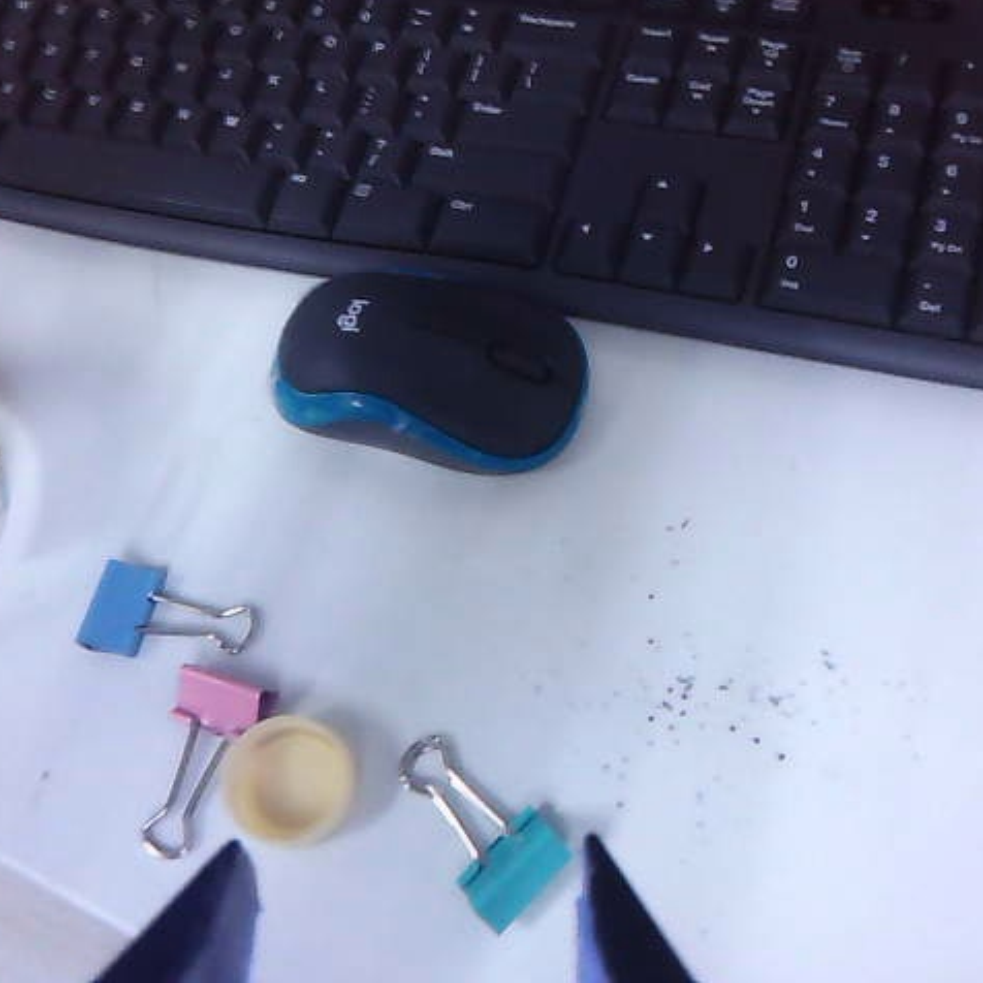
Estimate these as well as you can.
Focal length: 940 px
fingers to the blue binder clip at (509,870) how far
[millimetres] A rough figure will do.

approx. 141 millimeters

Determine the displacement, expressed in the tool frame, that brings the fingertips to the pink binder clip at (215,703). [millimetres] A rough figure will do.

74 millimeters left; 103 millimeters down; 124 millimeters forward

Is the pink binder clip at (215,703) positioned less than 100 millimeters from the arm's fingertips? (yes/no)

no

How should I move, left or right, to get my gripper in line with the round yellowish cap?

left

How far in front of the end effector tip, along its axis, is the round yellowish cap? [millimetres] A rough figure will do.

approx. 109 millimeters

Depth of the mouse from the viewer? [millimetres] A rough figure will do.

approx. 266 millimeters

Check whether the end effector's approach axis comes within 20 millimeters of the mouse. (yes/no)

no

